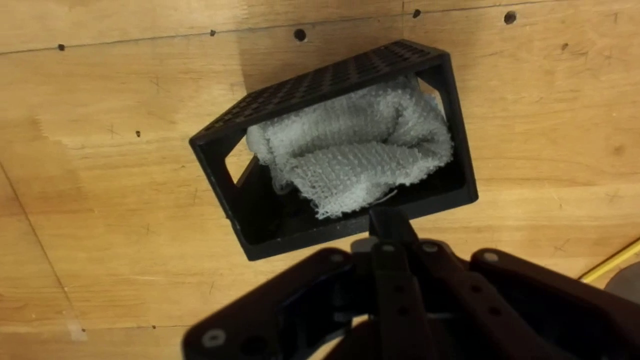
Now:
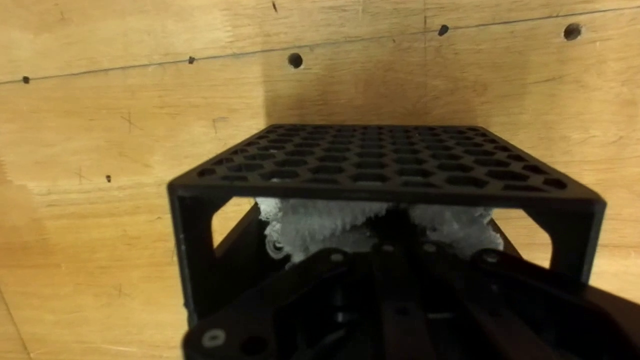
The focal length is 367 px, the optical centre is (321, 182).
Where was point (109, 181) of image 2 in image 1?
[138, 136]
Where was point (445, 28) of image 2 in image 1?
[418, 12]
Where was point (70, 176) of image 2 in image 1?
[102, 132]
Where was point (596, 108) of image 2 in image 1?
[525, 76]
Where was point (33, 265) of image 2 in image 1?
[68, 211]
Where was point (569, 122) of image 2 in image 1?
[506, 86]
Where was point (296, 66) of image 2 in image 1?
[300, 39]
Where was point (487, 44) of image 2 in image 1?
[449, 26]
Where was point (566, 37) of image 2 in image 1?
[505, 21]
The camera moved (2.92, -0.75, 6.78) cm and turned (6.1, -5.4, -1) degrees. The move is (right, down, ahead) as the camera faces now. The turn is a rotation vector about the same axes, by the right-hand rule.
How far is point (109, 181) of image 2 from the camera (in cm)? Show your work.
Match in image 1: (138, 136)
Lens distortion: small
With the camera's turn undone = (138, 136) rotated by (-6.1, 5.4, 1) degrees = (181, 174)
Disparity in x = 181 - 109 = 72 px
Pixels from centre = 181 - 321 = -140 px
Depth = (focal length * move right - pixels from centre * move ahead) / disparity = (367 * 2.92 - (-140) * 6.78) / 72 = (1071.64 - (-949.2)) / 72 = 2020.84 / 72 = 28.1 cm
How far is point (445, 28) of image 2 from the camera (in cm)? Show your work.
Match in image 1: (418, 12)
Lens distortion: small
With the camera's turn undone = (418, 12) rotated by (-6.1, 5.4, 1) degrees = (454, 55)
Disparity in y = 55 - 28 = 27 px
Pixels from centre = 55 - 182 = -127 px
Depth = (focal length * move down - pixels from centre * move ahead) / disparity = (367 * (-0.75) - (-127) * 6.78) / 27 = (-275.25 - (-861.06)) / 27 = 585.81 / 27 = 21.7 cm
